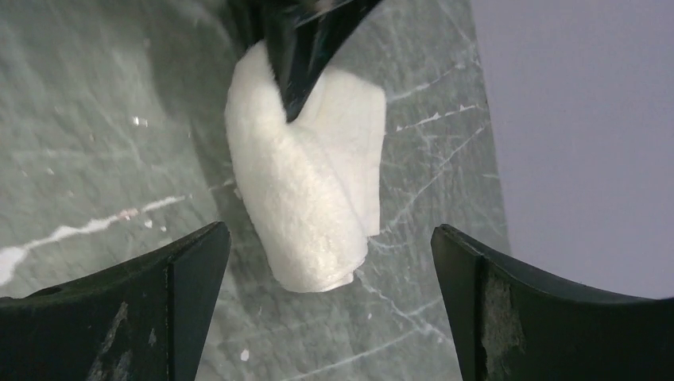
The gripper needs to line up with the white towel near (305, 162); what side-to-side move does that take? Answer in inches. Left 0.7 inches.
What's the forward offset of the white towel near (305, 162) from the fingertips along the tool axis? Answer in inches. Approximately 2.6 inches.
